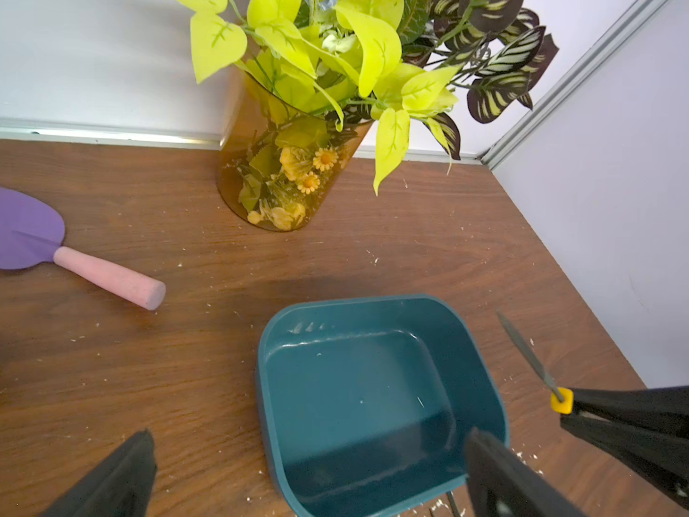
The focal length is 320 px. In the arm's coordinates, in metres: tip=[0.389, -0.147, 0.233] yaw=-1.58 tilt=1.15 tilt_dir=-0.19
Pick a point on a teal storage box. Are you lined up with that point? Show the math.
Teal storage box: at (376, 385)
Spot straight below the gripper: (210, 487)
Offset right in the picture ≈ 0.162 m
Offset up in the picture ≈ 0.088 m
Picture right, in the arm's axes = (cos(yaw), sin(yaw)) = (cos(-1.58), sin(-1.58)) = (-0.009, -1.000)
Picture up, in the arm's axes = (-sin(yaw), cos(yaw)) = (1.000, -0.009)
Move = offset right × picture right + offset up × picture up = 0.162 × (-0.009, -1.000) + 0.088 × (1.000, -0.009) = (0.087, -0.163) m
Goal = tip + move = (0.389, -0.147) + (0.087, -0.163) = (0.476, -0.310) m
Length of the move = √(0.087² + (-0.163)²) = 0.185 m
Lined up (within 0.02 m)? 0.185 ≥ 0.02, so no
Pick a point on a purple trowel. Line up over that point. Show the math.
Purple trowel: at (1, 224)
Spot straight below the gripper: (210, 487)
Offset right in the picture ≈ -0.221 m
Offset up in the picture ≈ 0.183 m
Picture right, in the arm's axes = (cos(yaw), sin(yaw)) = (cos(-1.58), sin(-1.58)) = (-0.009, -1.000)
Picture up, in the arm's axes = (-sin(yaw), cos(yaw)) = (1.000, -0.009)
Move = offset right × picture right + offset up × picture up = -0.221 × (-0.009, -1.000) + 0.183 × (1.000, -0.009) = (0.185, 0.219) m
Goal = tip + move = (0.389, -0.147) + (0.185, 0.219) = (0.574, 0.072) m
Length of the move = √(0.185² + 0.219²) = 0.287 m
Lined up already (within 0.02 m)? 0.287 ≥ 0.02, so no
